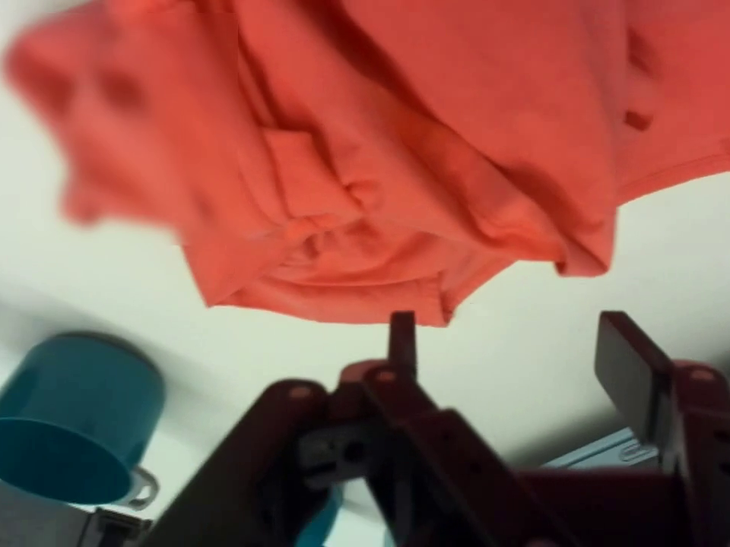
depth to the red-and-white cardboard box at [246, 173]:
can't see any red-and-white cardboard box
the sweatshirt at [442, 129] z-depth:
26.3 centimetres
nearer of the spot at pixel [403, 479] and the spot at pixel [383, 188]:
the spot at pixel [403, 479]
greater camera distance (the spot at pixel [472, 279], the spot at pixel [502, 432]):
the spot at pixel [502, 432]
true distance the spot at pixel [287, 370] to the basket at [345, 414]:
no basket visible
